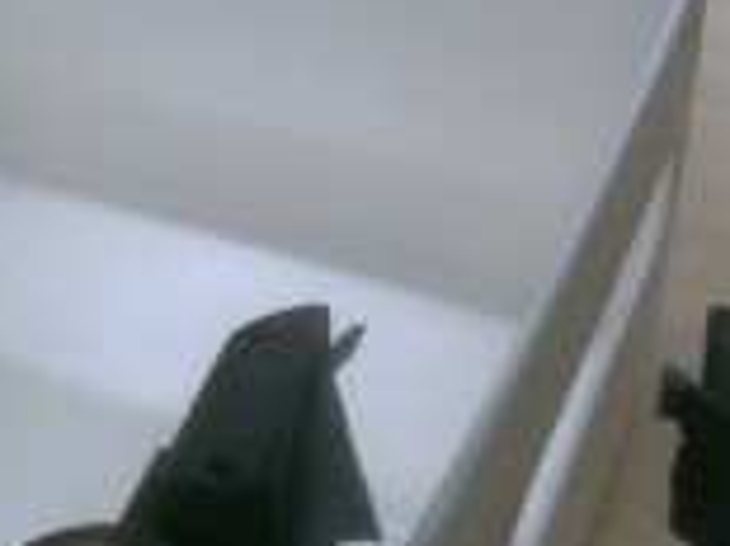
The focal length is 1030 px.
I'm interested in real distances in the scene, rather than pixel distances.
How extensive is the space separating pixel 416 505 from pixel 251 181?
4.40 inches

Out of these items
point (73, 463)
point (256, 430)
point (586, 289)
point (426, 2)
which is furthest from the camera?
point (73, 463)

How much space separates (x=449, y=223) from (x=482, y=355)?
0.038 m

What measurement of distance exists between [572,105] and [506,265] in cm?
5.2

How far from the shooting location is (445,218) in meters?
0.288

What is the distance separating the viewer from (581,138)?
0.830 ft

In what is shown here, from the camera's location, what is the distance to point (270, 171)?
0.307 m

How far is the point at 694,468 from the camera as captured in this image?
0.093 metres

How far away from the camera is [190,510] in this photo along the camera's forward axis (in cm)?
7.4

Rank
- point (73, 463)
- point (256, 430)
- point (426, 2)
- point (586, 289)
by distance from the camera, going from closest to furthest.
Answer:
1. point (256, 430)
2. point (586, 289)
3. point (426, 2)
4. point (73, 463)

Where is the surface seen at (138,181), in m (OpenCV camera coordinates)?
(-0.070, -0.029, 0.326)

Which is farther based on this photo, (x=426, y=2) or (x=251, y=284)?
(x=251, y=284)

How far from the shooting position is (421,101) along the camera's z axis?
0.275 metres

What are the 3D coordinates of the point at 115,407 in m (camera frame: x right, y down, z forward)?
(-0.069, 0.038, 0.288)

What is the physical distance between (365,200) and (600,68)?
84 mm

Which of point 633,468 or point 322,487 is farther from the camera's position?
point 633,468

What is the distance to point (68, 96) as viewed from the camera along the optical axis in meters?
0.324

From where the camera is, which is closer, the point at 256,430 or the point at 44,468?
the point at 256,430

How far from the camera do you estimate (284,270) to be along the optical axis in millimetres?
308

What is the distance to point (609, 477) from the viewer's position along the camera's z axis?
0.834 feet

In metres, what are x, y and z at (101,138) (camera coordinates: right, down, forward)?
(-0.082, -0.042, 0.327)

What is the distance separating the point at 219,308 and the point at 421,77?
0.296 feet

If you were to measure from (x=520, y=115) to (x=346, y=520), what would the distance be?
0.186 m
